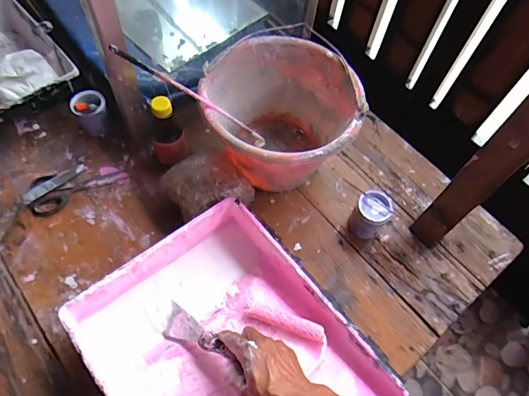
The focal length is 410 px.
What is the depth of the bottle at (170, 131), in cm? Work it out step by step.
Opposite edges: (159, 95), (172, 165)
True size ≈ 11.6 cm
Apparent size = sqrt((172 - 159)^2 + (165 - 95)^2) = 71 px
Distance = focal length * true size / apparent size = 410 * 11.6 / 71 = 67.0 cm
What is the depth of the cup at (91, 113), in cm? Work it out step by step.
Opposite edges: (92, 89), (92, 136)
True size ≈ 8.3 cm
Apparent size = 136 - 89 = 47 px
Distance = focal length * true size / apparent size = 410 * 8.3 / 47 = 72.4 cm
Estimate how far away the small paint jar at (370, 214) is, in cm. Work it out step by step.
Opposite edges: (383, 192), (358, 237)
True size ≈ 8.4 cm
Apparent size = sqrt((383 - 358)^2 + (237 - 192)^2) = 51 px
Distance = focal length * true size / apparent size = 410 * 8.4 / 51 = 67.5 cm
